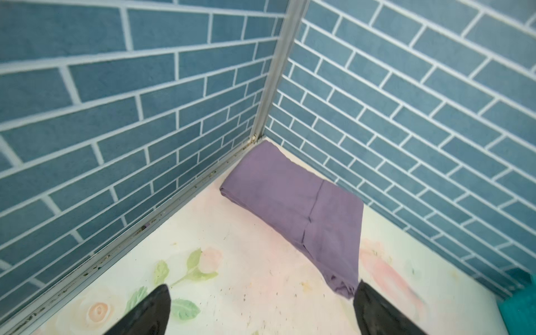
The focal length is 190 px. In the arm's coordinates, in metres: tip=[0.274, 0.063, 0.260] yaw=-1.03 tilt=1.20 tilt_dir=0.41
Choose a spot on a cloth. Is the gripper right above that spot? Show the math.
Cloth: pixel (306, 207)
Spot straight below the gripper: (204, 332)
Offset right in the image ~ 0.209 m
Offset up in the image ~ 0.241 m
Image right, in the arm's axes = (cos(yaw), sin(yaw)) = (cos(-1.03), sin(-1.03)) = (0.515, -0.857)
Image up, in the arm's axes = (-sin(yaw), cos(yaw)) = (0.857, 0.515)
Move = offset right * image right + offset up * image up = 0.209 * (0.515, -0.857) + 0.241 * (0.857, 0.515) = (0.314, -0.055) m
New position = tip + move = (0.274, 0.063) + (0.314, -0.055) = (0.588, 0.008) m
Distance to move = sqrt(0.314**2 + (-0.055)**2) = 0.319 m
Lined up (within 0.02 m)? 0.319 >= 0.02, so no
